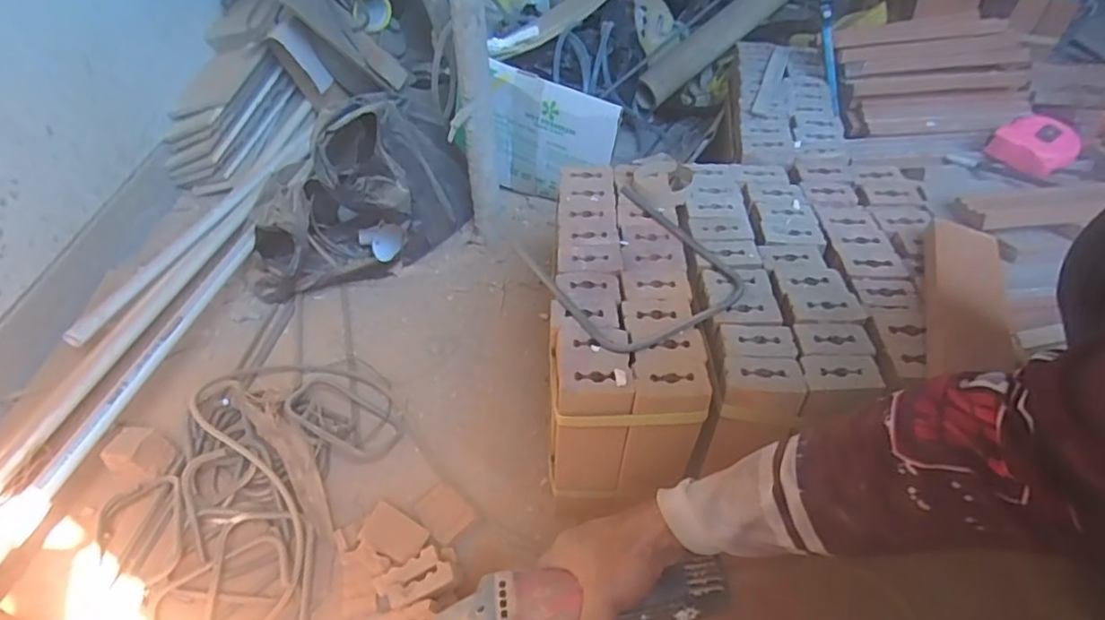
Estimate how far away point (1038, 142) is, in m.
0.786
